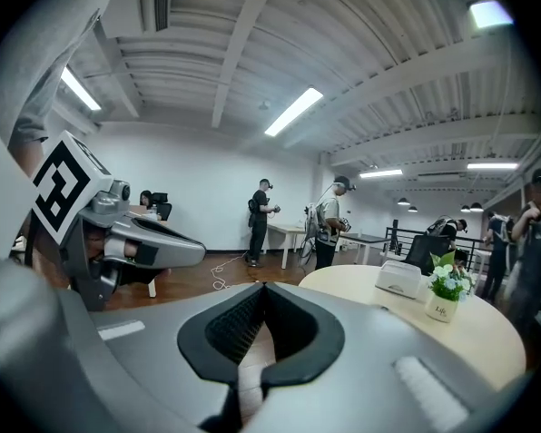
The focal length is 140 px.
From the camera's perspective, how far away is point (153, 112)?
73.21 inches

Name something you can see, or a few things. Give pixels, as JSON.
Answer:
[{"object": "table", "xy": [489, 337]}]

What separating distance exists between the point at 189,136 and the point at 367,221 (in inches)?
232.99

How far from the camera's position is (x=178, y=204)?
235.8 centimetres

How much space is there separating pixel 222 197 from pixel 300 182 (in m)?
2.089

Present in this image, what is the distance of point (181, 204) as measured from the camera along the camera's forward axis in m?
2.390

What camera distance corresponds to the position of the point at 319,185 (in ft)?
12.502

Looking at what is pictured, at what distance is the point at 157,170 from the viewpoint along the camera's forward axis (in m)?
2.103

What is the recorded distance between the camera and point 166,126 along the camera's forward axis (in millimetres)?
2050

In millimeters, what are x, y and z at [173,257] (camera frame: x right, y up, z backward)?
(-89, -38, -108)

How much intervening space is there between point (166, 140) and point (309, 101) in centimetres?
267.5

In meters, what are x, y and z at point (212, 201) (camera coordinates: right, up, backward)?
(-1.181, 0.299, -2.655)

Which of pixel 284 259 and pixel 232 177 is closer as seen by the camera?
pixel 284 259

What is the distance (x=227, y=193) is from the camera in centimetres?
277.3

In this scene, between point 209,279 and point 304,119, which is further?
point 304,119

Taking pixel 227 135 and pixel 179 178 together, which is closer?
pixel 179 178

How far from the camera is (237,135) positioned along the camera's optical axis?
2.726m

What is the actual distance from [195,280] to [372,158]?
490.8cm
